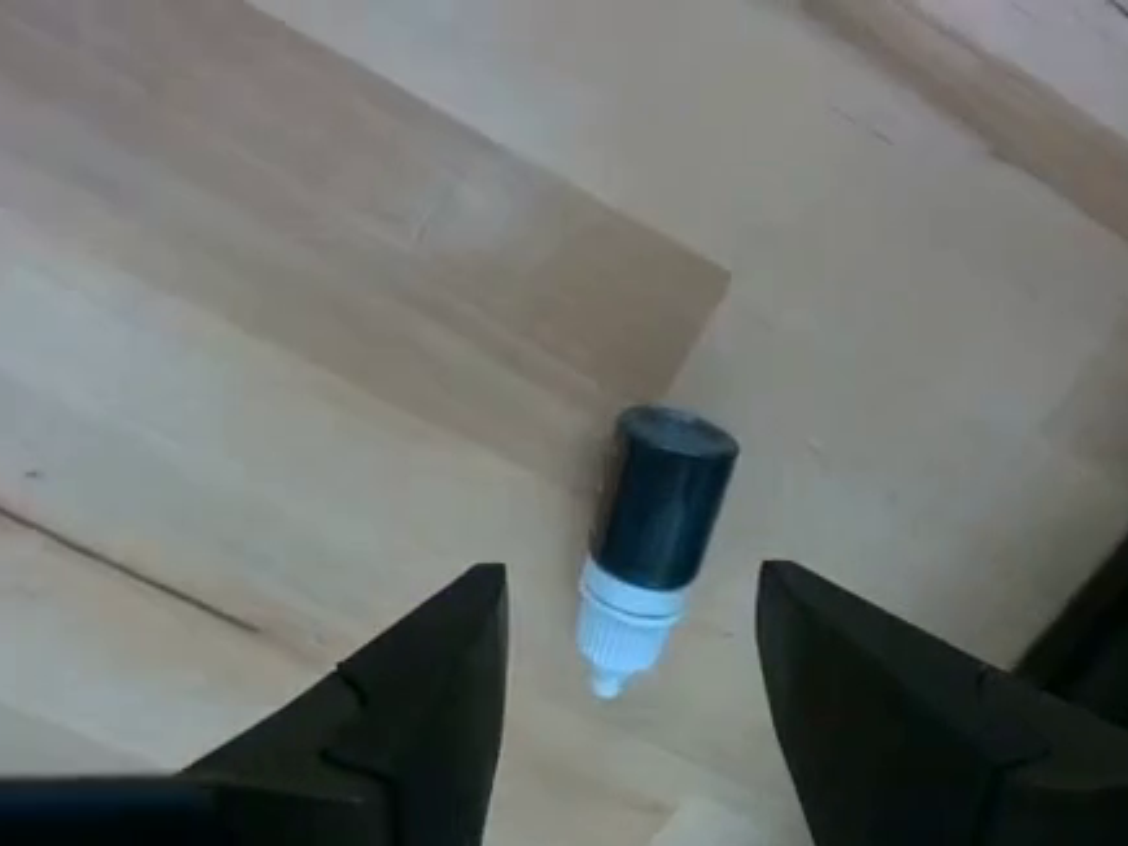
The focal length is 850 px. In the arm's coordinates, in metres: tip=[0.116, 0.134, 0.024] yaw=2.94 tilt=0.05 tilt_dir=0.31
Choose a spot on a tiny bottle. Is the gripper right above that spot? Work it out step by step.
Tiny bottle: pixel (646, 543)
Where the gripper would land: (648, 538)
Error right in the picture ≈ -0.001 m
Error up in the picture ≈ -0.001 m
Picture right, in the arm's axes = (cos(yaw), sin(yaw)) = (cos(2.94), sin(2.94)) = (-0.980, 0.200)
Picture up, in the arm's axes = (-sin(yaw), cos(yaw)) = (-0.200, -0.980)
Move = error right × picture right + error up × picture up = -0.001 × (-0.980, 0.200) + (-0.001) × (-0.200, -0.980) = (0.001, 0.001) m
Target = tip + move = (0.116, 0.134) + (0.001, 0.001) = (0.117, 0.135) m
Distance to move = √(0.001² + 0.001²) = 0.001 m
Lined up (within 0.02 m)? 0.001 < 0.02, so yes
